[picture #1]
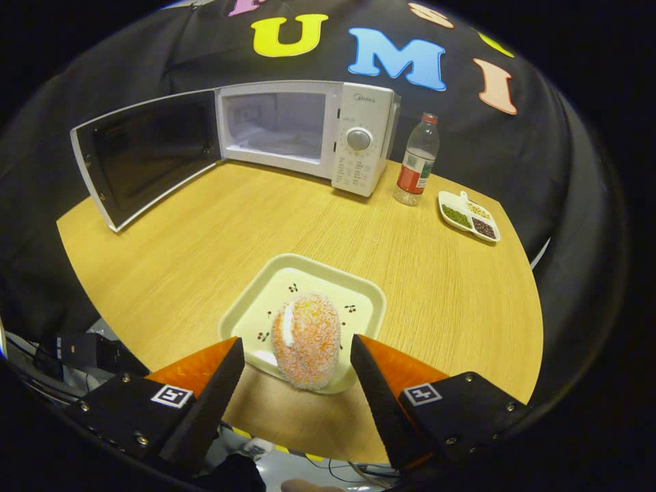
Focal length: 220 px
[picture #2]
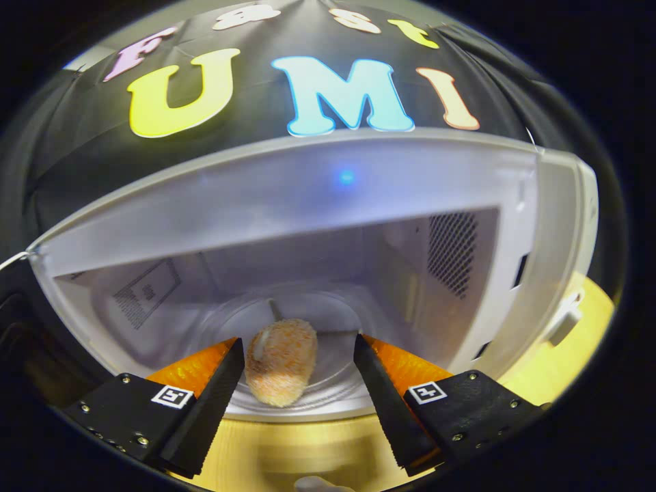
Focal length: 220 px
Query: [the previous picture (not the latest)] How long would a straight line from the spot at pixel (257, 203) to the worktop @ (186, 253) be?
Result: 16.2 cm
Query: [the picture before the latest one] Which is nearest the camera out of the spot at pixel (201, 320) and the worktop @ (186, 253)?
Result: The spot at pixel (201, 320)
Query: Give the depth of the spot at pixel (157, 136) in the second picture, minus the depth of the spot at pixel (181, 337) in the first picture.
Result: 15.5 cm
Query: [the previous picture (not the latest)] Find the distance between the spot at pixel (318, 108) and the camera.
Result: 34.1 cm
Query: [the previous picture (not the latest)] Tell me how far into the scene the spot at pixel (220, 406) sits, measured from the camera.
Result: 7.3 cm
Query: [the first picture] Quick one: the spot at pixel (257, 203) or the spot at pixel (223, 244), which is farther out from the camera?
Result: The spot at pixel (257, 203)
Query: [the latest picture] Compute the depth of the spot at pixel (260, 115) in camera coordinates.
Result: 40.2 cm
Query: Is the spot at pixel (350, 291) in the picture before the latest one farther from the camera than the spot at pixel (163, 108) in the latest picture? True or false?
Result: False
